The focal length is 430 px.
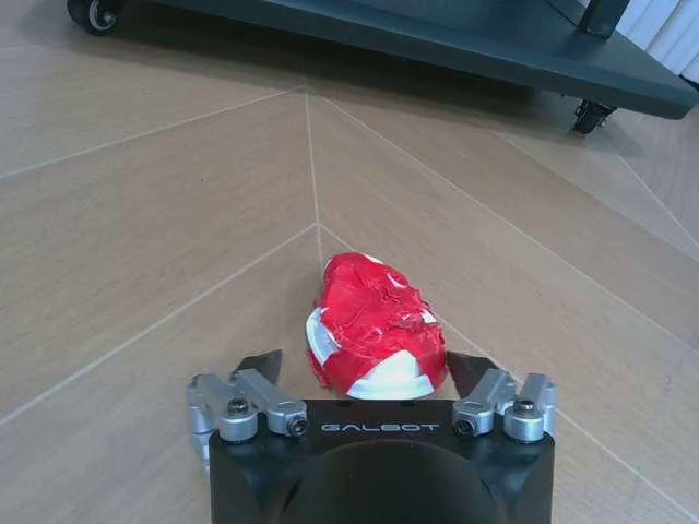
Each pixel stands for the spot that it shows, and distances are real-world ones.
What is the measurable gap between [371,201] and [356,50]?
0.279 metres

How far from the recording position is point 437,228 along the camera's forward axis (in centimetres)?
33.7

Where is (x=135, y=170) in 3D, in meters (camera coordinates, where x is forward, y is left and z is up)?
(0.287, 0.140, 0.063)

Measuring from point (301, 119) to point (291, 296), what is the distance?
19.9 cm

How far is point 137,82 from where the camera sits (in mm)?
354

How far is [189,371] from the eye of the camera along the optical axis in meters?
0.209

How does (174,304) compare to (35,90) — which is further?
(35,90)

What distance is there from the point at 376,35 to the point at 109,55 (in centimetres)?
23.3

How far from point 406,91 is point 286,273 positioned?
317 mm

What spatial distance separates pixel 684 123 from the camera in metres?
0.700

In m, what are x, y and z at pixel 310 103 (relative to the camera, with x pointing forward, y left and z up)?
(0.409, 0.032, 0.155)

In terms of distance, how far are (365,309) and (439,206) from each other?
170mm

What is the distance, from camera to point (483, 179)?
1.329 ft

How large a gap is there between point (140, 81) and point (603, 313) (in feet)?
1.372

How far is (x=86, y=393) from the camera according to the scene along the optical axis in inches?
7.47

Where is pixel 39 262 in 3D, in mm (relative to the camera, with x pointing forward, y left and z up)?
(224, 161, 1)

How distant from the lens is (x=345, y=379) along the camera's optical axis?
0.204 metres

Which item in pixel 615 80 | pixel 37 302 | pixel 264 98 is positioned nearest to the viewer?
pixel 37 302

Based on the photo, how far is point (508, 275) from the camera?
32.4 centimetres

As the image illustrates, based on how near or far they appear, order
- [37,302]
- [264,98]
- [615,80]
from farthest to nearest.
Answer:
1. [615,80]
2. [264,98]
3. [37,302]

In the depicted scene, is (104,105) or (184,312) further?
(104,105)

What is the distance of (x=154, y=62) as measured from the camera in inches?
15.03

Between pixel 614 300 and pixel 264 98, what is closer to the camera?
pixel 614 300
